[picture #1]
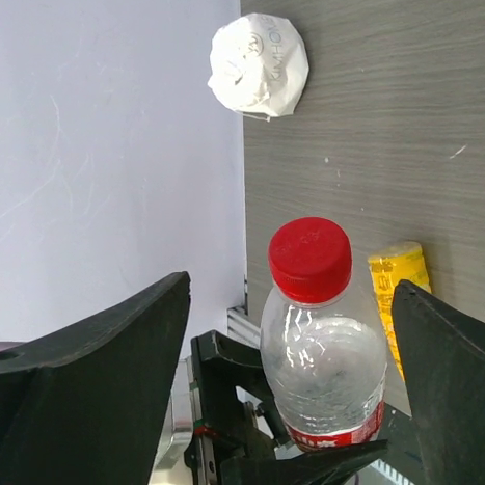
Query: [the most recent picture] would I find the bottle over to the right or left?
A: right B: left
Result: A
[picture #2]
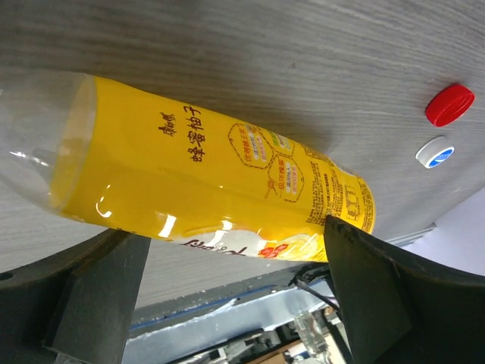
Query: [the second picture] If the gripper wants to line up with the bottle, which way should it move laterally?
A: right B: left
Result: B
